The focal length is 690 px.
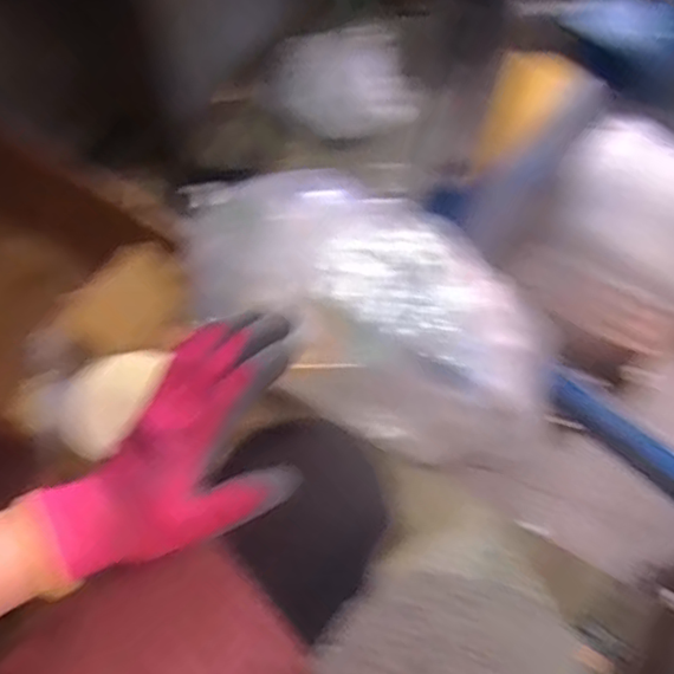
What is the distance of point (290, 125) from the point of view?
122.1 cm

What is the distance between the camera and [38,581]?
0.385 meters

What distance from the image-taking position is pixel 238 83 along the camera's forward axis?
1.158 metres

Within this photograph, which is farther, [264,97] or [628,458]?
[264,97]

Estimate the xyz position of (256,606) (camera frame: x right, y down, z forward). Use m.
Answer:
(-0.047, 0.158, 0.405)

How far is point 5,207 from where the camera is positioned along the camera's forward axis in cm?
95.4

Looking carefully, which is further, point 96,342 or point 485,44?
point 485,44

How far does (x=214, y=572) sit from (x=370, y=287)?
13.65 inches

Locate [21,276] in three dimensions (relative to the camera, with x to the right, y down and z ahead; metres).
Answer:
(-0.419, -0.081, 0.918)

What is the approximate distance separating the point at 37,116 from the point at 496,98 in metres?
0.710

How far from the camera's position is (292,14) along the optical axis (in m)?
1.212

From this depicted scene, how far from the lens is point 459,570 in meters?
0.680

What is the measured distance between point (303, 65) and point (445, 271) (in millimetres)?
653

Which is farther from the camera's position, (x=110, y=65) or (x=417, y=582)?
(x=110, y=65)

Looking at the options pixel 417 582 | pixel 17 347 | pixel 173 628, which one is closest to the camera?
pixel 173 628

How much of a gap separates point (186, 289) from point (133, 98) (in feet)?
1.396

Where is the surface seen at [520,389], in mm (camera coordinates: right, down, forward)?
(224, 64, 841)

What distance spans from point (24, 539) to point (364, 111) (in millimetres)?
1019

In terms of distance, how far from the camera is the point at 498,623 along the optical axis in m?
0.674

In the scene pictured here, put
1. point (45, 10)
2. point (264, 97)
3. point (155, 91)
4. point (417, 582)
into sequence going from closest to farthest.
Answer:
point (417, 582), point (45, 10), point (155, 91), point (264, 97)

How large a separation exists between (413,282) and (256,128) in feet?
2.077

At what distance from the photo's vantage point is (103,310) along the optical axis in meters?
0.812

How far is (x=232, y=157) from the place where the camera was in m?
1.175
